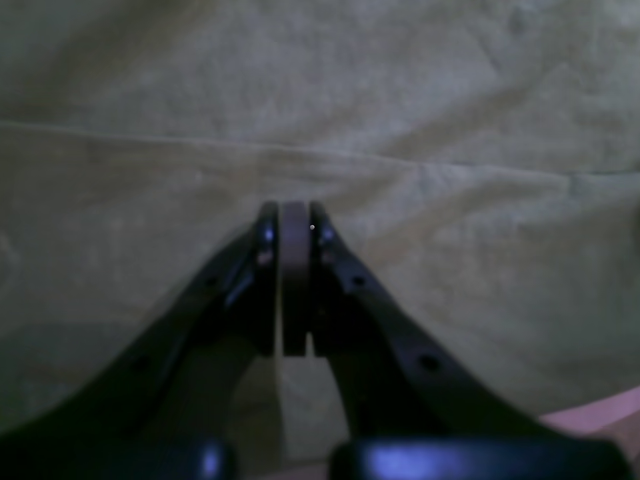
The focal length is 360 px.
<question>What depth does the camera see the spot at pixel (323, 199) at? In inches, please.</question>
<answer>5.4</answer>
<question>Tell me: the spot at pixel (311, 75) or the spot at pixel (516, 99), which is nearer the camera?</question>
<answer>spot at pixel (311, 75)</answer>
<question>Am I right that the spot at pixel (589, 263) is closer to the camera than the spot at pixel (4, 241), or not? (Y/N)</question>
<answer>N</answer>
<question>Is the spot at pixel (29, 257) nearer the camera than the spot at pixel (564, 309), or is it the reverse?</question>
<answer>spot at pixel (29, 257)</answer>
<question>Compute the norm of the vector from the spot at pixel (516, 99) to the spot at pixel (29, 257). In inches, please.</question>
<answer>7.8</answer>
<question>Give me the direct distance from the spot at pixel (323, 199) to the spot at pixel (4, 241). In inches, please.</question>
<answer>4.2</answer>
<question>Can you measure the spot at pixel (564, 309) to the spot at pixel (311, 75)? In inches, please.</question>
<answer>5.9</answer>
